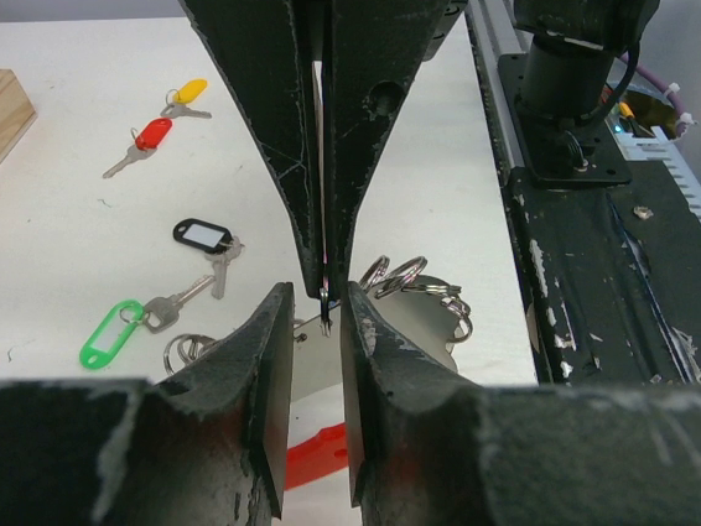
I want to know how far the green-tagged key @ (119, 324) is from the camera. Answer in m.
The depth is 0.296 meters.

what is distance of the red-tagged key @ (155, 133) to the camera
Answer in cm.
I'd say 44.2 centimeters.

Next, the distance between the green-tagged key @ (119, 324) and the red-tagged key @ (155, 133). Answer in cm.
That's roughly 20.8 centimeters.

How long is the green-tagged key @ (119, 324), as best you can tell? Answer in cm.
Probably 4.9 centimeters.

